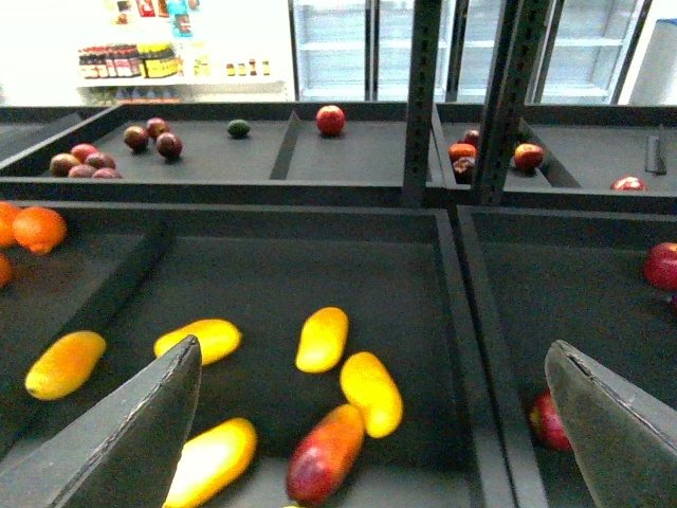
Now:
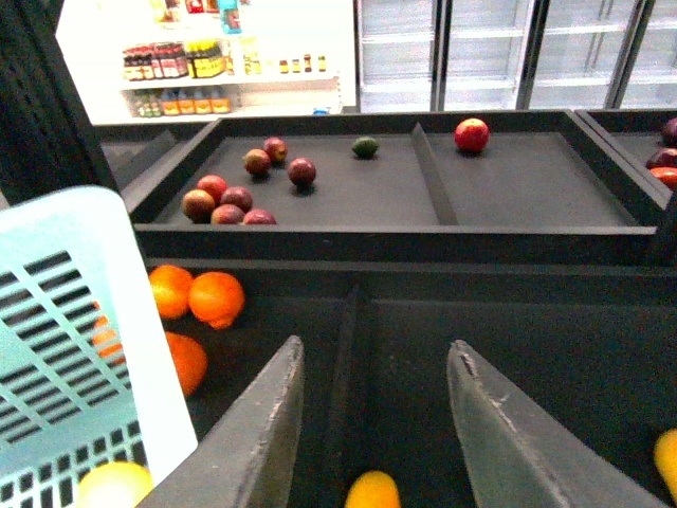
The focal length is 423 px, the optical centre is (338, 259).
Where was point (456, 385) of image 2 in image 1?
on the gripper
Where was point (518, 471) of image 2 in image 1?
on the gripper
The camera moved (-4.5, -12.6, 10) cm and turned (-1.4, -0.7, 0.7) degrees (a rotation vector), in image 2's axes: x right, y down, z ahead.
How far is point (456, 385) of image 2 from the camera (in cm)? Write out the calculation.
Match in image 1: it moves with the camera, so can't triangulate
Depth ≈ 9.1 cm
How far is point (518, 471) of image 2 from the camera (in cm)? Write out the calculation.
Match in image 1: it moves with the camera, so can't triangulate
Depth ≈ 6.2 cm
